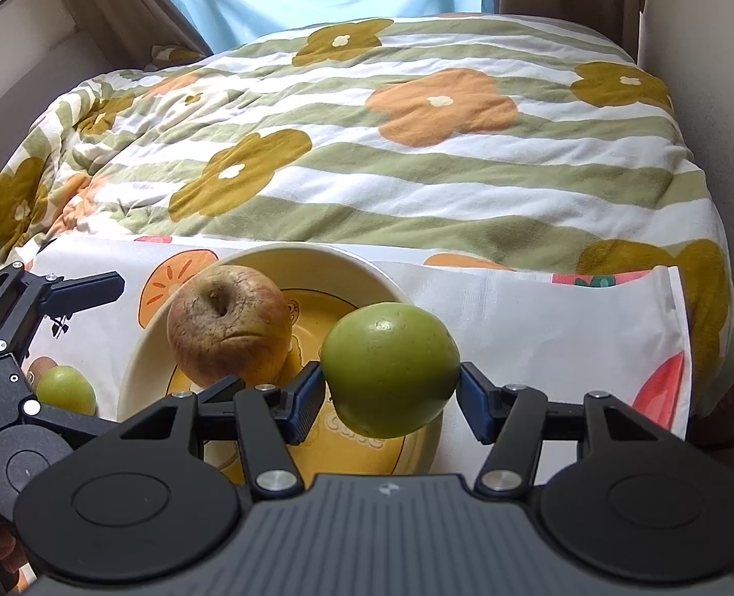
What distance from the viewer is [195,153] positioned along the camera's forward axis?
0.776 metres

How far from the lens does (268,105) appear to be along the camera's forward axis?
2.660 feet

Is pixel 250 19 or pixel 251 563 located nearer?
pixel 251 563

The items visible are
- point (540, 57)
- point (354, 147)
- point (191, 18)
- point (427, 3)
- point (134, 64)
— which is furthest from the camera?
point (134, 64)

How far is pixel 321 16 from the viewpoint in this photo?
117.6cm

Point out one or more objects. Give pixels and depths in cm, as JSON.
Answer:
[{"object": "bed", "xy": [408, 159], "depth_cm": 58.1}, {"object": "fruit-print cloth", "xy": [536, 303], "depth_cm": 21.9}, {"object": "green apple", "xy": [390, 369], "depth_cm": 12.1}]

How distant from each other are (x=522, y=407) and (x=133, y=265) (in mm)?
364

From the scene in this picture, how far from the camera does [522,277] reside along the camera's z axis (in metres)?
0.232

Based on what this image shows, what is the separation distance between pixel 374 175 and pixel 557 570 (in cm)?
58.3

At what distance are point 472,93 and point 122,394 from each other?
2.385ft

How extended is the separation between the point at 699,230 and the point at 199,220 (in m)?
0.776

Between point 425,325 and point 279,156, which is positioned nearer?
point 425,325

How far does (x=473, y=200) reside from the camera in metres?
0.509

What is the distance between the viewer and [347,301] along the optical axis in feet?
0.772

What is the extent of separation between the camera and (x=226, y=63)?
983mm

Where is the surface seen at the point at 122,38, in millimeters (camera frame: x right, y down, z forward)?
(-1153, -1169, 1176)

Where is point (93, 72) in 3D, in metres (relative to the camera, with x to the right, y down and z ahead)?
(-1.236, -0.974, 1.138)

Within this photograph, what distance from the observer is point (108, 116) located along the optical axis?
3.197 ft
